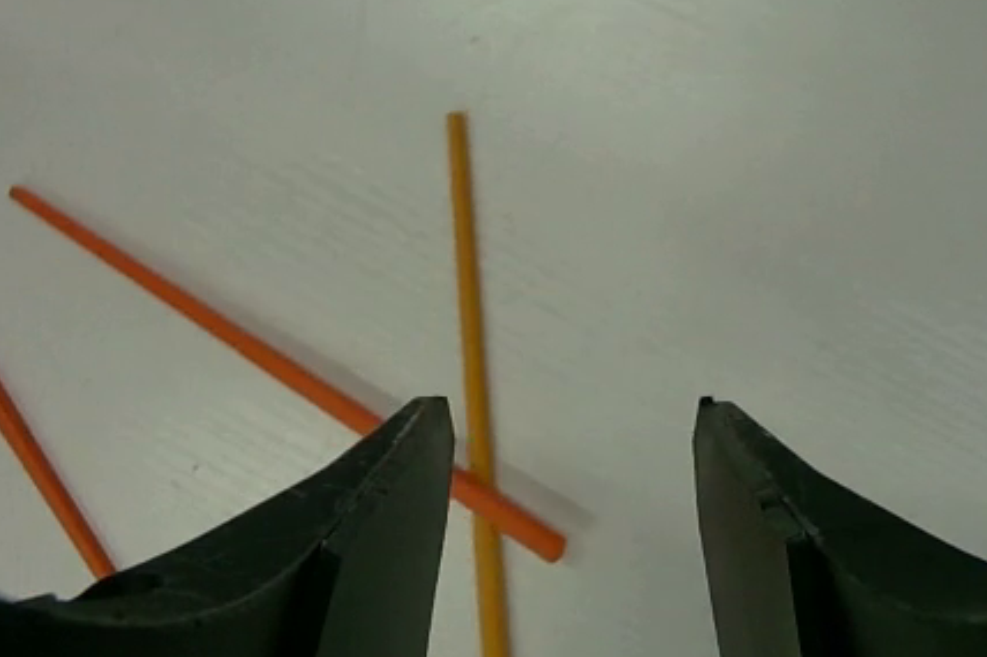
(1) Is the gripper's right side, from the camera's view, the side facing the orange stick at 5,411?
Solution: No
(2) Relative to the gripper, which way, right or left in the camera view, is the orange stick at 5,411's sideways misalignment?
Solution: Left
